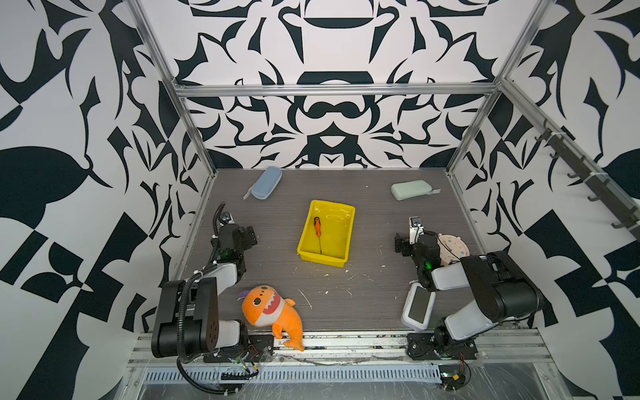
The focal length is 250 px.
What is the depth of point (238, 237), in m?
0.740
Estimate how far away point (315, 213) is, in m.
1.081
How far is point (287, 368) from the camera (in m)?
0.722
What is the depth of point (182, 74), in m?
0.922
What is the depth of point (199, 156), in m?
1.184
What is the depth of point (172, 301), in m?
0.453
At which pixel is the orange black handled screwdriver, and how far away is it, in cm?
(317, 220), 102.1 cm
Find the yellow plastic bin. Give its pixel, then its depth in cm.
(337, 220), 104.7 cm
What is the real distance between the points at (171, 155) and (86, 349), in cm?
63.5
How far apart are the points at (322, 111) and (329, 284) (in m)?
0.682
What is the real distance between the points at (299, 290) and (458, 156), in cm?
93.8
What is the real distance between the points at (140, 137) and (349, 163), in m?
0.858
